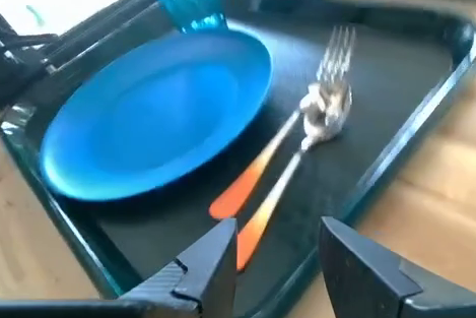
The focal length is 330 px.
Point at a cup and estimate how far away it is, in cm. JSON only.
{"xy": [191, 9], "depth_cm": 41.0}
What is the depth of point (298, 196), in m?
0.232
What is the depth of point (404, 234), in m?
0.195
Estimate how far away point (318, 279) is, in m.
0.192
